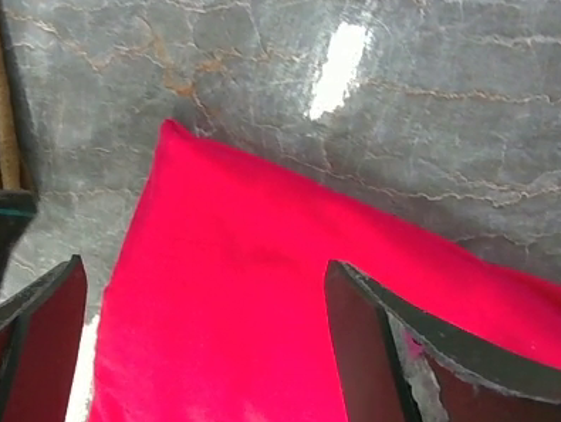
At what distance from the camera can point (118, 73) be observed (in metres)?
0.24

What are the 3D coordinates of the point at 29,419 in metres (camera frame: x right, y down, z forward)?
(-0.047, 0.039, 0.099)

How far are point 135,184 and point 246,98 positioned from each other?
0.07 metres

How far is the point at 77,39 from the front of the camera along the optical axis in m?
0.25

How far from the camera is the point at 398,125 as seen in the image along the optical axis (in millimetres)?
201

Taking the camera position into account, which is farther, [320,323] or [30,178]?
[30,178]

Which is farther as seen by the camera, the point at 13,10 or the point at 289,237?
the point at 13,10

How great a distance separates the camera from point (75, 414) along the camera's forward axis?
31.7cm

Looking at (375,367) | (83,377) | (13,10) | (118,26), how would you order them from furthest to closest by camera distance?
(83,377)
(13,10)
(118,26)
(375,367)

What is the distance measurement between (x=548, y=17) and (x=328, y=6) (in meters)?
0.07

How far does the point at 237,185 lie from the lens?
205 millimetres

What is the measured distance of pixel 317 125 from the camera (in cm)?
21.4

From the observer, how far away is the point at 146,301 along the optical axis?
8.97 inches

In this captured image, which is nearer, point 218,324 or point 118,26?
point 218,324

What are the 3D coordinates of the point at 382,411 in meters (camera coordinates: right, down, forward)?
(0.019, 0.037, 0.107)

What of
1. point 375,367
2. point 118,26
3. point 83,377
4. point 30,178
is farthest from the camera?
point 83,377

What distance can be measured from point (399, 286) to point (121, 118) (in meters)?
0.14

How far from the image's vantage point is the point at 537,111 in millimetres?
183

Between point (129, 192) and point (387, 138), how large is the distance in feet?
0.41

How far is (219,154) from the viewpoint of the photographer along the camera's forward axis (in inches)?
8.29

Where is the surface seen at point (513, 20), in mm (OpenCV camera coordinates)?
(71, -59, 179)

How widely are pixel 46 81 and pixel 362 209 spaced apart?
0.17m
